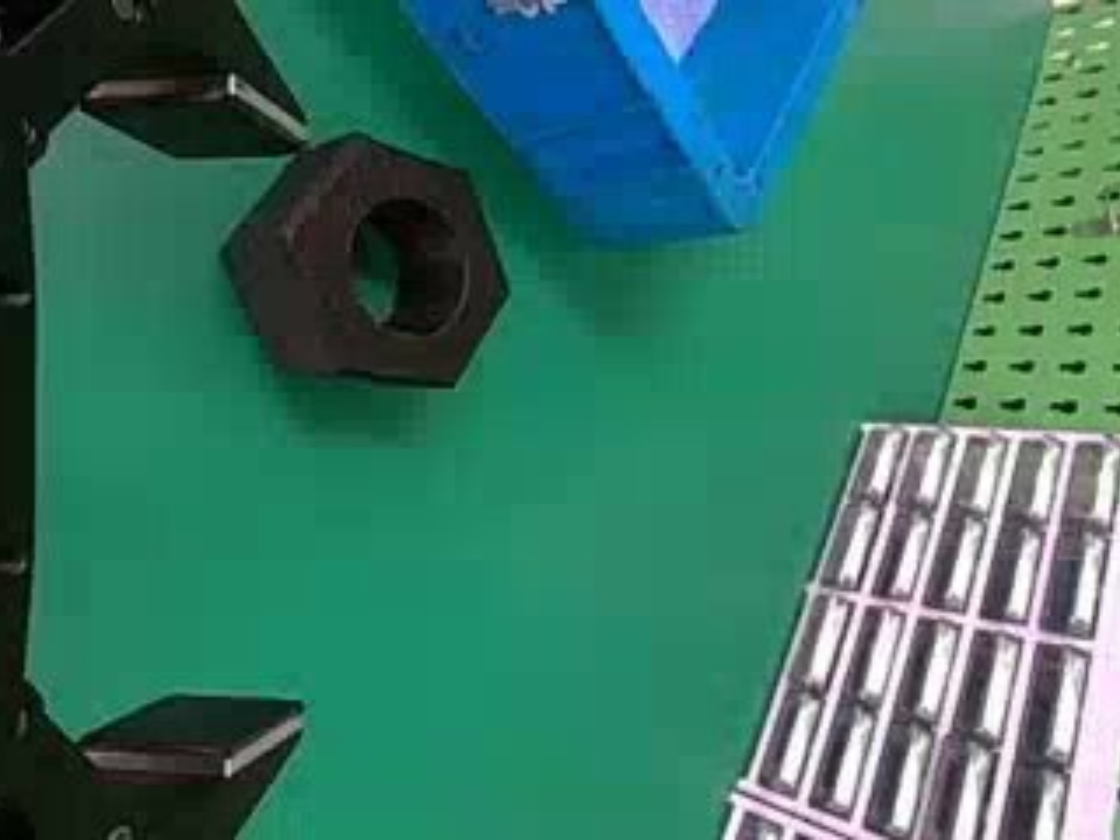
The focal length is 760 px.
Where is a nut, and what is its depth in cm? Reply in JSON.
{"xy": [351, 183], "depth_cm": 26.0}
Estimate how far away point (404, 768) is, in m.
0.347
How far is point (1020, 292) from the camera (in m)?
0.867
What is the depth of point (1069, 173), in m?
0.935
